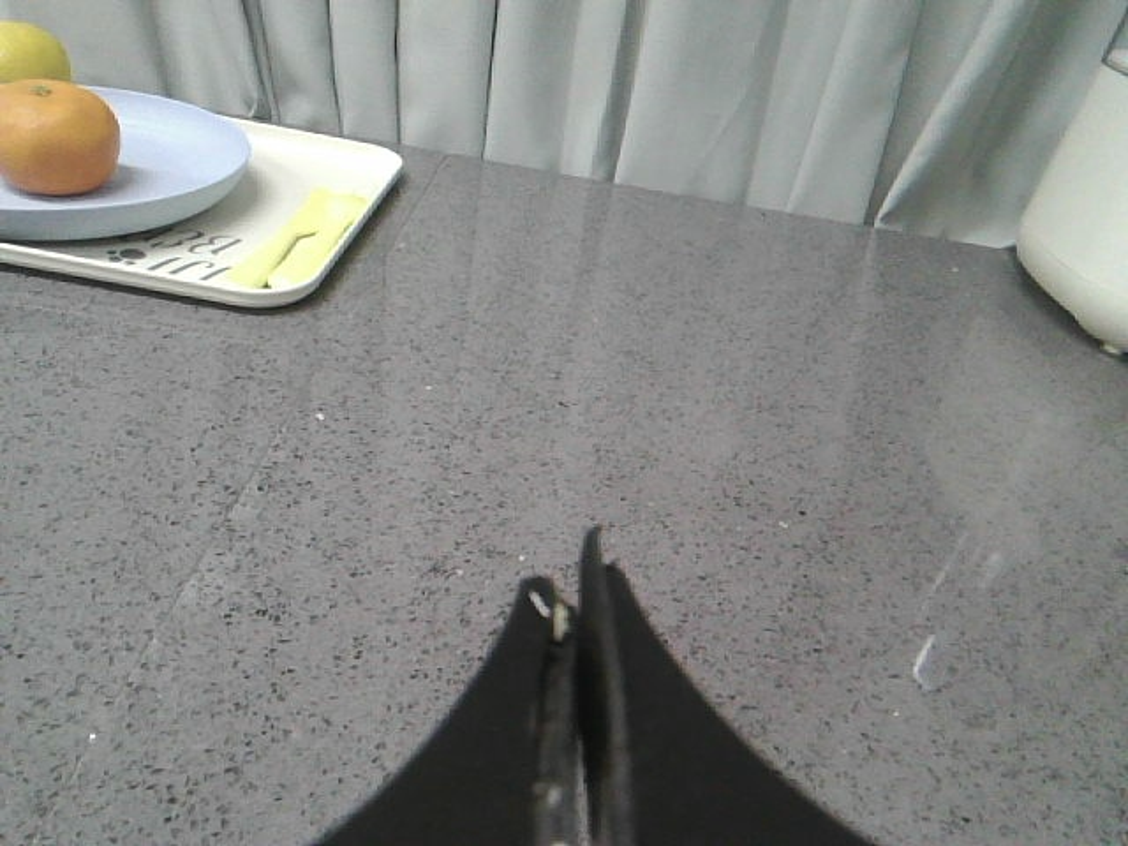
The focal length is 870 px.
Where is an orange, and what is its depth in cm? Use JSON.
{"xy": [60, 133], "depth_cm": 48.7}
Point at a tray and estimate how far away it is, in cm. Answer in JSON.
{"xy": [185, 259], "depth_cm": 48.9}
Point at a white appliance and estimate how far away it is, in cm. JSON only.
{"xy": [1076, 219], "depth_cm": 58.7}
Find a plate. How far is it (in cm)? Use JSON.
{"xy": [185, 154], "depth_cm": 62.3}
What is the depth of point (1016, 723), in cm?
30.9
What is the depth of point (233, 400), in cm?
39.1
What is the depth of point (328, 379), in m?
0.42
